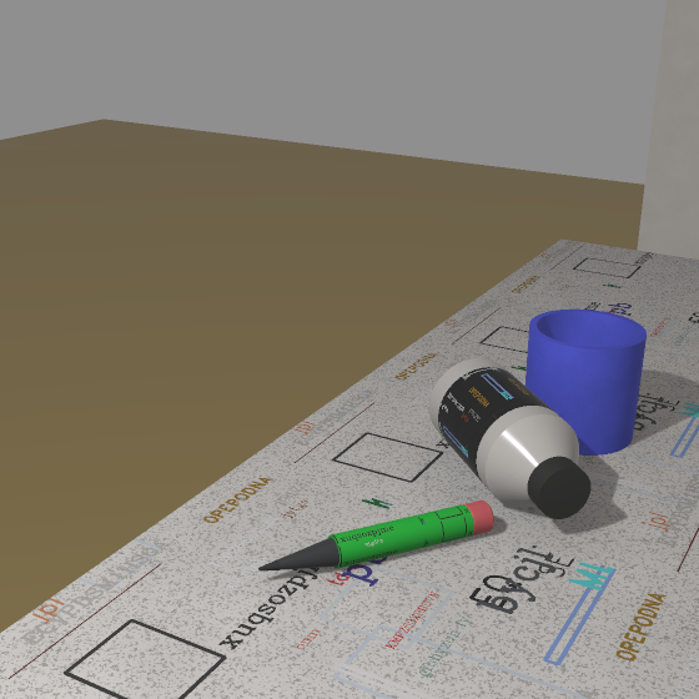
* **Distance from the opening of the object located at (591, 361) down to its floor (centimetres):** 6 cm
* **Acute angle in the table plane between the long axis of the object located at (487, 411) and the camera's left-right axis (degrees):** 73 degrees
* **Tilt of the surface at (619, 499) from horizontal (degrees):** 0 degrees
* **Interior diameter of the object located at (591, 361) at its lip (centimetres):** 6 cm
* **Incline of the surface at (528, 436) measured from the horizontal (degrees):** 39 degrees
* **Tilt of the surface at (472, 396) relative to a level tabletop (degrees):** 39 degrees
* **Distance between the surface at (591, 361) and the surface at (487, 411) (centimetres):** 8 cm
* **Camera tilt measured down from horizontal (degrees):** 22 degrees
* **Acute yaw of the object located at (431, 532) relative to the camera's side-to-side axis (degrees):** 24 degrees
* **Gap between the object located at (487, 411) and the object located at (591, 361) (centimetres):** 1 cm
